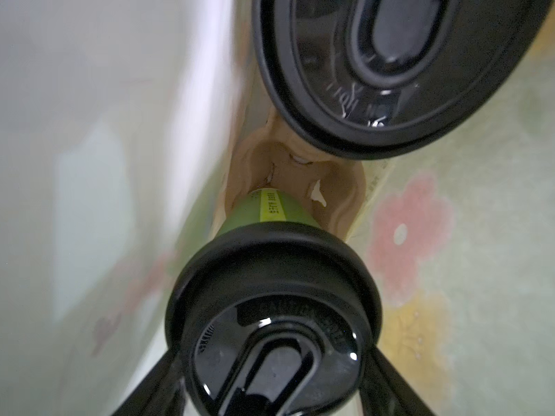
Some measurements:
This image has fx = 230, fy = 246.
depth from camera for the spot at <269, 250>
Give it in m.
0.082

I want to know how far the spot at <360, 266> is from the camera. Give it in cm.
8.9

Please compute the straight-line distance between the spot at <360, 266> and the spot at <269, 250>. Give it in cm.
3.5

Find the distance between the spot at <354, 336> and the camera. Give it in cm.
7.7

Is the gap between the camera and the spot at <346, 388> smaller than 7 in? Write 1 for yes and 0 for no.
1

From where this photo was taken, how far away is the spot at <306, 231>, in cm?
8.6

